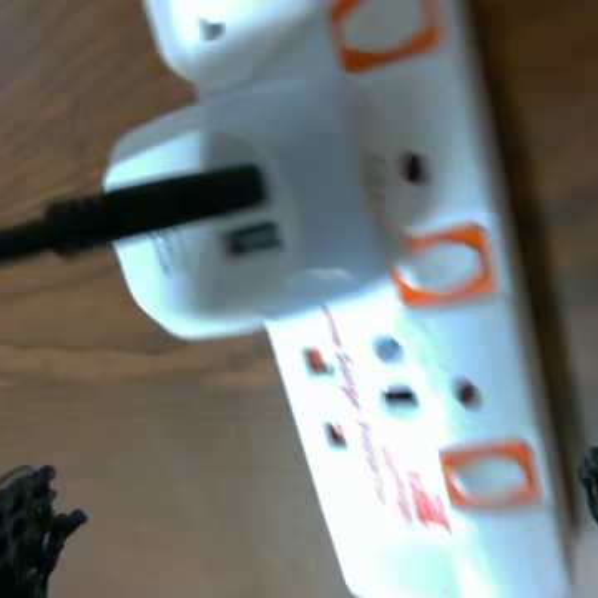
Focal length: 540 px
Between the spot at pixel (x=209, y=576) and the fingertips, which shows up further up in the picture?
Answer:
The fingertips.
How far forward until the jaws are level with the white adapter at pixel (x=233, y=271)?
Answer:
About 32 mm.
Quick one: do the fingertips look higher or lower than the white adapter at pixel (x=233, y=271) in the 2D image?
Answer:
Lower.
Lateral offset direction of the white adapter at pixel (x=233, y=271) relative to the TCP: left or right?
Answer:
Left.
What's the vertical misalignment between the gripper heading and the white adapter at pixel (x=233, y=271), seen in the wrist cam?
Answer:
Up by 29 mm.
